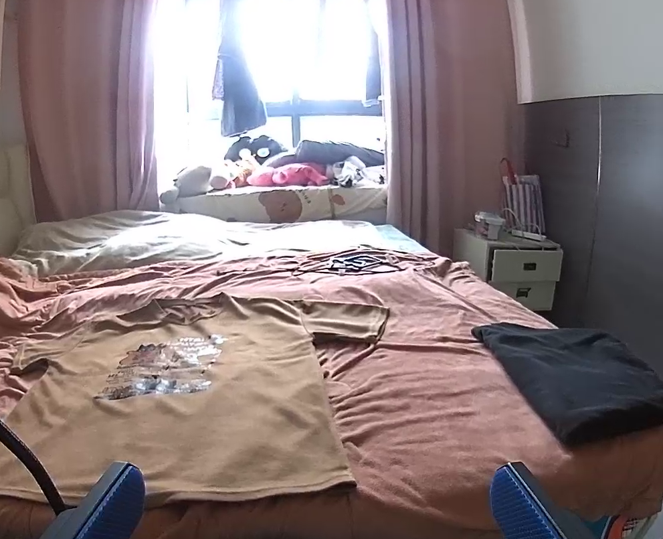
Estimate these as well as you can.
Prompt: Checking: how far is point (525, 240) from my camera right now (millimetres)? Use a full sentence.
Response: Point (525, 240) lies at roughly 1824mm from the camera.

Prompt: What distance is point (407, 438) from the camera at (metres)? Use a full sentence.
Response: Along the camera's viewing axis, point (407, 438) is 0.472m out.

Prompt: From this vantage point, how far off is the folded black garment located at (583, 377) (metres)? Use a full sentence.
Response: The camera is separated from the folded black garment located at (583, 377) by 0.532m.

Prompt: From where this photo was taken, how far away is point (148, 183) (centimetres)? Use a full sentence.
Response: Point (148, 183) lies at roughly 190.3cm from the camera.

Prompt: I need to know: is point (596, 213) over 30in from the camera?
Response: yes

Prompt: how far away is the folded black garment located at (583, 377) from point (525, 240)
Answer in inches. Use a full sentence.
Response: The estimated distance from the folded black garment located at (583, 377) to point (525, 240) is 56.2in.

